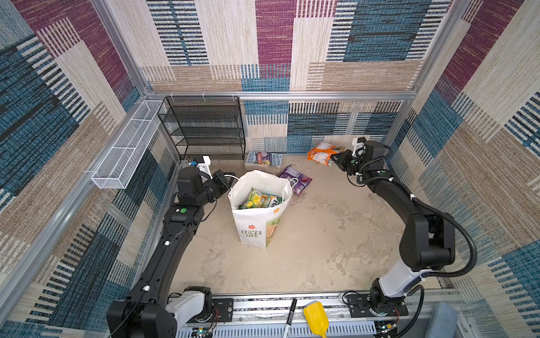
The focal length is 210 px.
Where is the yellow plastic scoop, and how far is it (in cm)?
(316, 315), 73.3 cm
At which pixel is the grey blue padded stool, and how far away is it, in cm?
(443, 322), 69.5 cm
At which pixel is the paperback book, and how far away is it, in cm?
(267, 159), 119.3 cm
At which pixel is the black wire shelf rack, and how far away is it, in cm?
(192, 119), 107.6 cm
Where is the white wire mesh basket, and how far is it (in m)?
(139, 128), 0.861 m
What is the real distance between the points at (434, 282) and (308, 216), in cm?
53.2
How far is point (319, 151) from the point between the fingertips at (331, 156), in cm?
7.5
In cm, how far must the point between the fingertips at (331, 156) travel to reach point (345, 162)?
10.4
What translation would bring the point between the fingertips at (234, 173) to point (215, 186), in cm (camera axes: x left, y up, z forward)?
3.9, -3.8, -10.1
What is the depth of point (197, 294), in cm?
62.7
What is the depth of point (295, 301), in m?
0.760
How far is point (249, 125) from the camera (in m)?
1.132
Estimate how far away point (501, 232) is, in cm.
62.6
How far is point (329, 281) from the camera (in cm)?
80.8
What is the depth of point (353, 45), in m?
0.835
